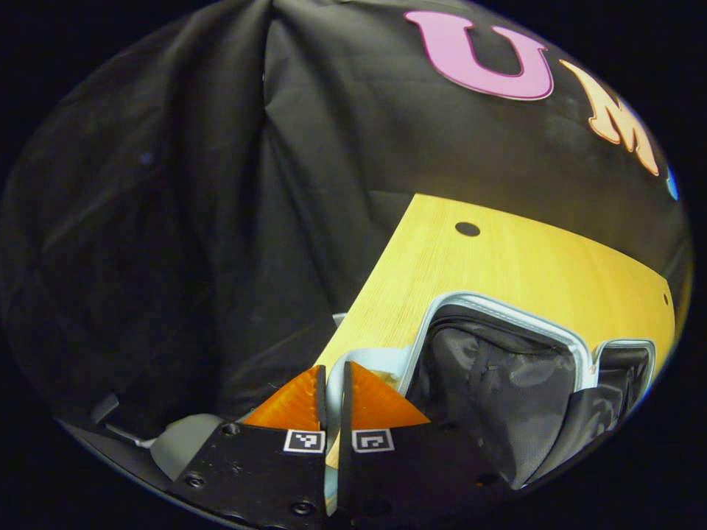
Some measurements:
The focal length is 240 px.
Question: camera to the surface at <228, 218> distance pls
[centimeters]
Answer: ~52.5 cm.

Question: If you stretched a string from the surface at <443, 274> straight to the surface at <252, 434>, how long would it be (centimeters)?
Answer: ~35.1 cm.

Question: distance from camera to the surface at <443, 274> (centimeters)?
Answer: ~35.5 cm.

Question: Give the depth of the surface at <499, 296> relative to the camera. [centimeters]
Answer: ~31.2 cm.

Question: How far does the camera sit from the surface at <521, 182> (centimeters)?
Answer: ~40.9 cm.

Question: How far away does the surface at <252, 434> sit from the point where this was shot (centimeters)?
Answer: ~5.6 cm.

Question: Give me the range from the camera to the surface at <243, 238>. [centimeters]
Answer: ~57.0 cm.

